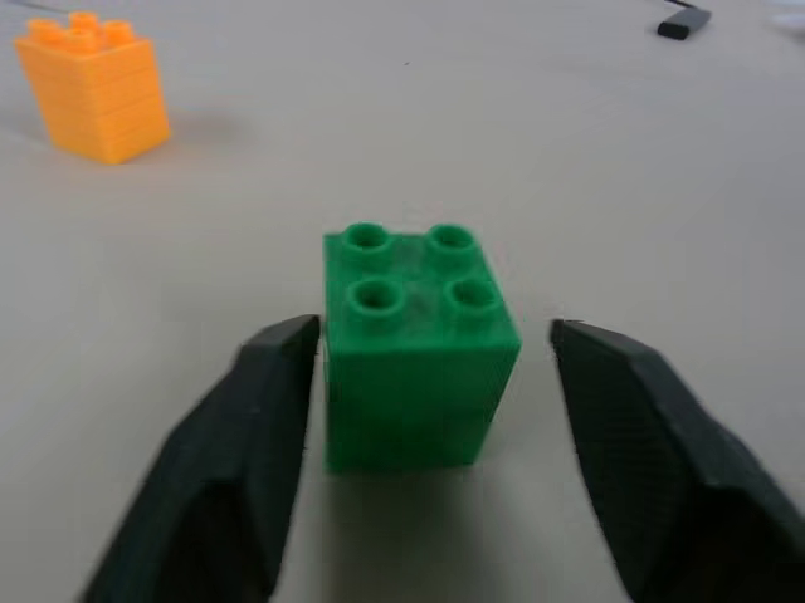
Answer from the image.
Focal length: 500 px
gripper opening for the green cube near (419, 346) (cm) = 3.3
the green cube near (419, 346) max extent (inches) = 2.0
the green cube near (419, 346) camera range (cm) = 8.2
